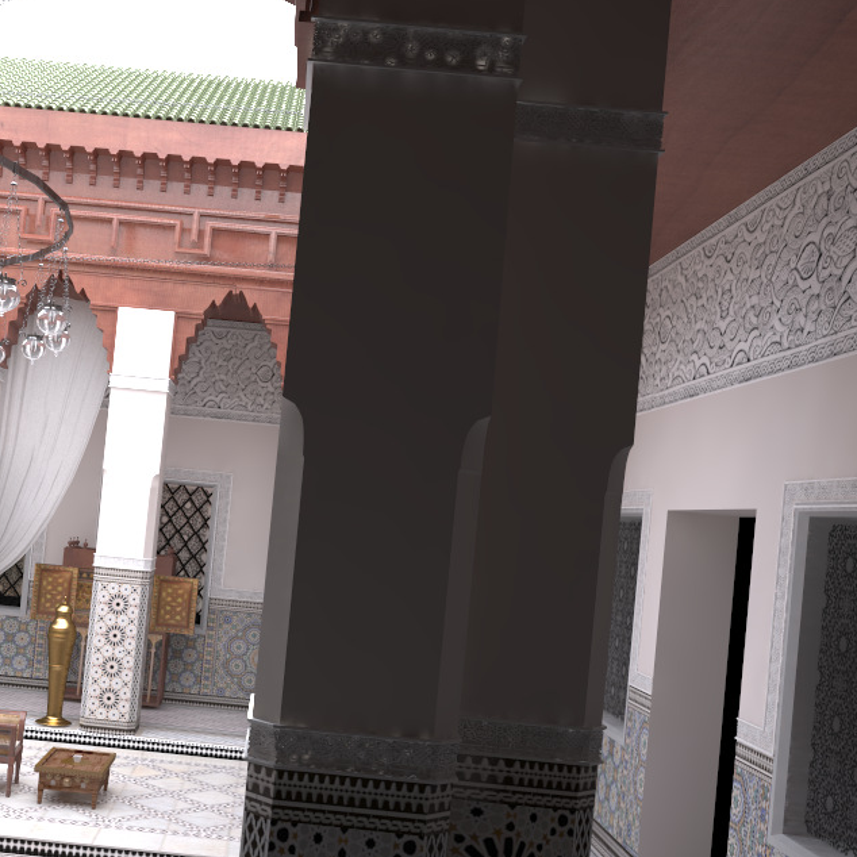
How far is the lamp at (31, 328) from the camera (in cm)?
384.8
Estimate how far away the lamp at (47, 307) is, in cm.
319.0
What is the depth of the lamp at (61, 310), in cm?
356.4
